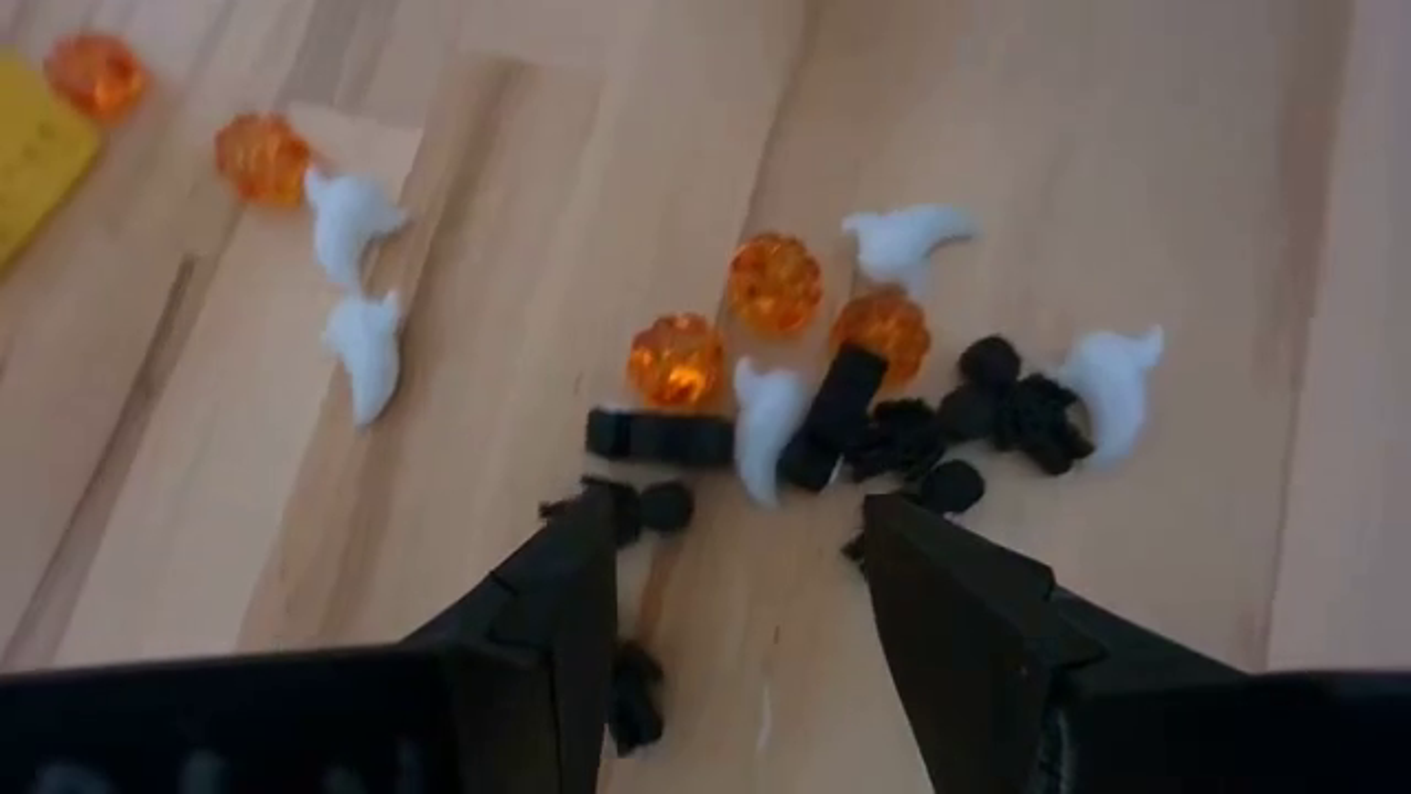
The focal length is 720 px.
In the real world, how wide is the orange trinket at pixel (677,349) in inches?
0.8 inches
